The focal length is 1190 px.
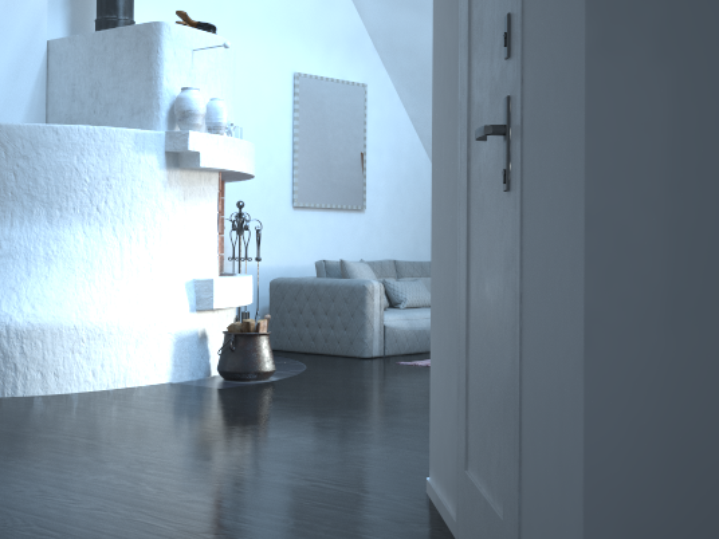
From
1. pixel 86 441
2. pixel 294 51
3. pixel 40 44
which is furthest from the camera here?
pixel 294 51

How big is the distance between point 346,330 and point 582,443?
291 inches

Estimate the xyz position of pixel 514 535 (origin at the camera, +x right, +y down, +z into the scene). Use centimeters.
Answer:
(33, 57, 260)

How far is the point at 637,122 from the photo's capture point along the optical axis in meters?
1.93

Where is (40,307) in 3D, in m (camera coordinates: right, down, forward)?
(-1.84, 0.22, 6.84)

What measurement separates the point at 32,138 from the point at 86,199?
481 millimetres

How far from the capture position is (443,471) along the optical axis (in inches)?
152

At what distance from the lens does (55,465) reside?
462 centimetres

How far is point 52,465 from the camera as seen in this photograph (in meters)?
4.63

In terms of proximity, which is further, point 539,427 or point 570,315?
point 539,427

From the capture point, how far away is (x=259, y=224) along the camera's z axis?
10176 millimetres

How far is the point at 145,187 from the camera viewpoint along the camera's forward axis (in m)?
7.45

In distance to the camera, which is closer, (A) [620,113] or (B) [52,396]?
(A) [620,113]

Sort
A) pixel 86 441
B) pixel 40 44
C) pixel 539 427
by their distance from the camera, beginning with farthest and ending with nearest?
pixel 40 44 > pixel 86 441 > pixel 539 427

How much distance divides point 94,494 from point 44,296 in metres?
2.98

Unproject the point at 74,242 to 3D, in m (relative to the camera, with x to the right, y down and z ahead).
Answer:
(-1.72, -0.17, 7.14)

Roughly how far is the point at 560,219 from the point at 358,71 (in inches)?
359

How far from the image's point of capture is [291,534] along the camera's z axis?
357 centimetres

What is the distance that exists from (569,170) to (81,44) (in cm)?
650

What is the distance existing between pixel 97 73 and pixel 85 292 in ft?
5.62

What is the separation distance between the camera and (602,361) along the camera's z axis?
1975mm

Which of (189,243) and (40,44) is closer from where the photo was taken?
(189,243)

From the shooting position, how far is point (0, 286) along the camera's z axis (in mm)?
6834
